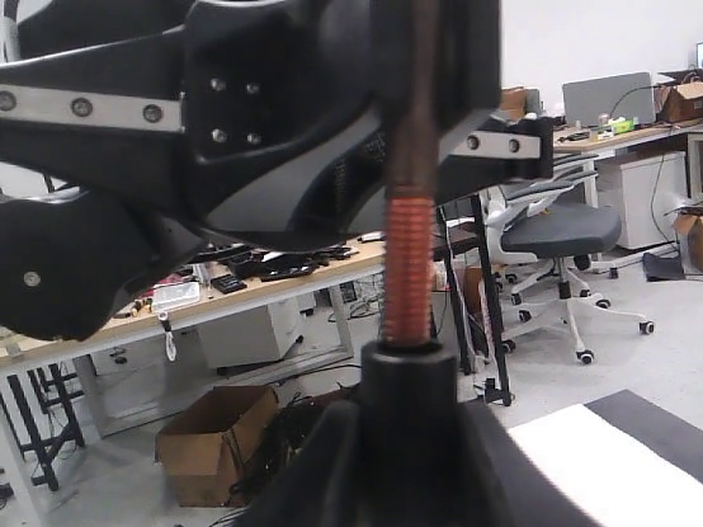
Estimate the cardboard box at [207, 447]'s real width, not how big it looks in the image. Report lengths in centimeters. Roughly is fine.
Around 31 cm
